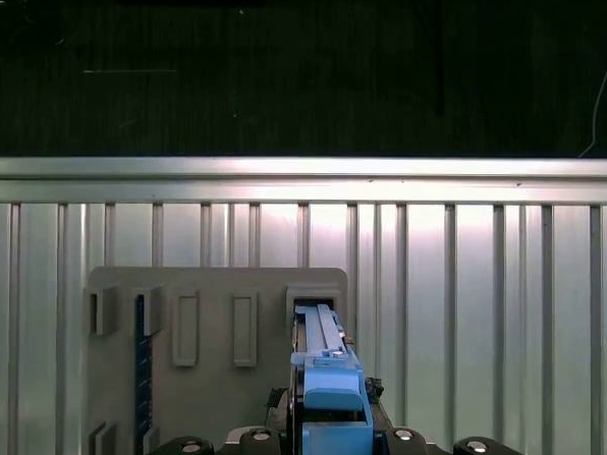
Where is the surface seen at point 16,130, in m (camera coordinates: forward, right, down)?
(1.140, -0.823, -0.278)

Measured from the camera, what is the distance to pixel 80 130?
1137 millimetres

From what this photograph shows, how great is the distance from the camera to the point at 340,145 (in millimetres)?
1138

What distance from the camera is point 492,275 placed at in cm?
32.9

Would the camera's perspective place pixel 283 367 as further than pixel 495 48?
No

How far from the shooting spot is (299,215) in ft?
1.082

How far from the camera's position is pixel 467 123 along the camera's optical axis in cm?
115.2

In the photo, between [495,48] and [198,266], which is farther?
[495,48]

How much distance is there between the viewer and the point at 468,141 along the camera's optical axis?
3.766 ft

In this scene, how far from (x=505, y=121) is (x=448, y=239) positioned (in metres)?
0.993

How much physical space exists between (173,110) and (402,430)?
1.163m

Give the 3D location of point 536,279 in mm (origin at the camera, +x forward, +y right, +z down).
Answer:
(330, 190, 43)

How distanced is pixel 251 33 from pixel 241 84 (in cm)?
15.3

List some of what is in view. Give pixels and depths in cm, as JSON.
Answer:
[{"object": "grey stand", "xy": [218, 294], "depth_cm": 31.6}]

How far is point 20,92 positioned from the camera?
3.751ft

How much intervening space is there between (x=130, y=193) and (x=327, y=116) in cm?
88.9

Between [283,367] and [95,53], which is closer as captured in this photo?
[283,367]

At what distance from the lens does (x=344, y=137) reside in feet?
3.738
